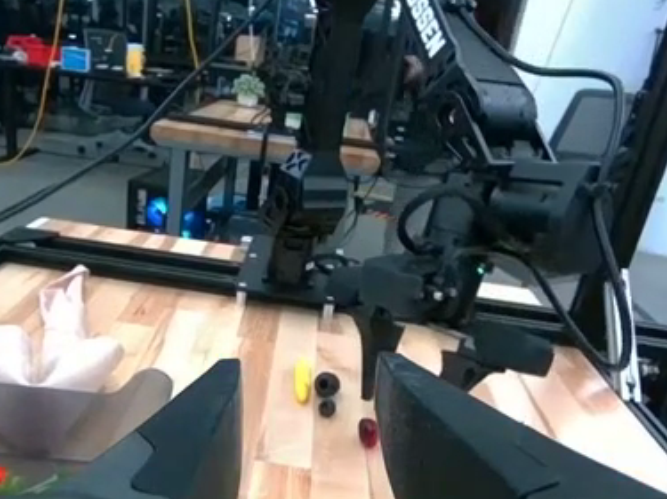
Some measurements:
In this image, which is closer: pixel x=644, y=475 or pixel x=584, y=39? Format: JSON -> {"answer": "pixel x=644, y=475"}
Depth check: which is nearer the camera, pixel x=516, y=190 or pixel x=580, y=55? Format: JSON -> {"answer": "pixel x=516, y=190"}
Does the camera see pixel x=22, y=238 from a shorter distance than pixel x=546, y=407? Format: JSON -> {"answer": false}
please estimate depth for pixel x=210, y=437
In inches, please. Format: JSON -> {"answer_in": 2.7}
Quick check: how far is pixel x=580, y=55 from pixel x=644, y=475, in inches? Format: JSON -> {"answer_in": 168.4}
